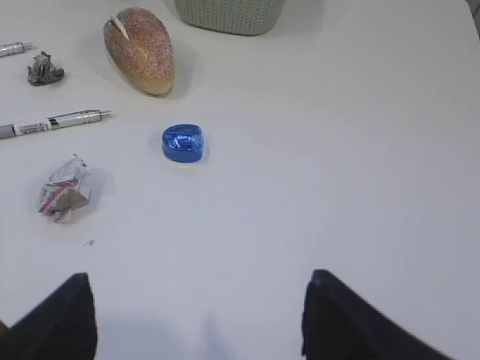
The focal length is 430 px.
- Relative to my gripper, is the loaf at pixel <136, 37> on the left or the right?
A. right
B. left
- B
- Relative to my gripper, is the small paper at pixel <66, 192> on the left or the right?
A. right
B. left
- B
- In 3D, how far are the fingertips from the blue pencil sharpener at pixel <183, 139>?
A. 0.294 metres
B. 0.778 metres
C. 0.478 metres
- A
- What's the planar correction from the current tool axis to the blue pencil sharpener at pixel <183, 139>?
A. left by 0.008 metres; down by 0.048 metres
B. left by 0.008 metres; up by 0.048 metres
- A
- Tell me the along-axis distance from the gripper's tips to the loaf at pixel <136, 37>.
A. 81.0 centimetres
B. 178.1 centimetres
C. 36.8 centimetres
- C
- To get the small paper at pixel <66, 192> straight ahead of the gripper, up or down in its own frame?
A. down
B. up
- A
